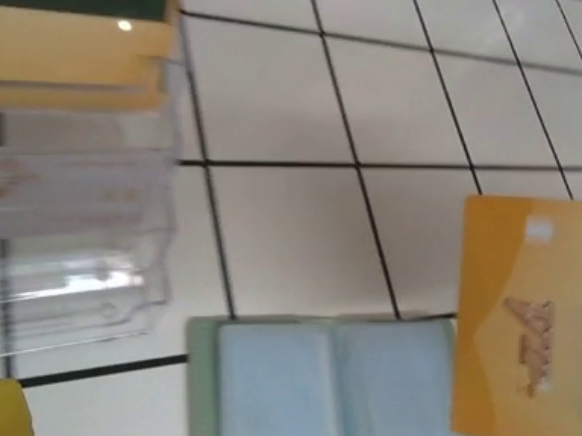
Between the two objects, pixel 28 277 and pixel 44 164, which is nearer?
pixel 44 164

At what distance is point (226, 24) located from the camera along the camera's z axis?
1.202ft

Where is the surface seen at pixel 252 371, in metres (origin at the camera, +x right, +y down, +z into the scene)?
(-0.018, 0.072, 0.285)

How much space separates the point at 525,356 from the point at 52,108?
0.627ft

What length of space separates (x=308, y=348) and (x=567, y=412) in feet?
0.443

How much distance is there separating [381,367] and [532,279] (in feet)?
0.441

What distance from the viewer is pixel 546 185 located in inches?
17.78

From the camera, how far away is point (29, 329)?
25.5cm

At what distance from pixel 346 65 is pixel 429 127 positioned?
73 mm

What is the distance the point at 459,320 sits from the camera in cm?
21.3

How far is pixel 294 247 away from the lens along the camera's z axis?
329 mm

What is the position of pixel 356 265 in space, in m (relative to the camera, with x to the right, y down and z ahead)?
(0.038, 0.027, 0.343)

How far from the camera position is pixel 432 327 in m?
0.348

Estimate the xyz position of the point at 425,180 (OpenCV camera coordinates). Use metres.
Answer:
(0.089, -0.025, 0.393)

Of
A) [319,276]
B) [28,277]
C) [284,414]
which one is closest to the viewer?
[28,277]

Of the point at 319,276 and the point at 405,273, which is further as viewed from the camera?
the point at 405,273

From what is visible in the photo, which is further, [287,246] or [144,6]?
[287,246]

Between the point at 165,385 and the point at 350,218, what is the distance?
5.64 inches

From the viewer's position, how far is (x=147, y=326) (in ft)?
0.909

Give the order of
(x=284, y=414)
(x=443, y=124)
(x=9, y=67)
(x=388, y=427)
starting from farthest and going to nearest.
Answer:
1. (x=443, y=124)
2. (x=388, y=427)
3. (x=284, y=414)
4. (x=9, y=67)

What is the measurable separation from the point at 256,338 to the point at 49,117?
0.483 feet

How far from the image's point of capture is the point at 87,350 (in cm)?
26.2

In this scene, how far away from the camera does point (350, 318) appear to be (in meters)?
0.328
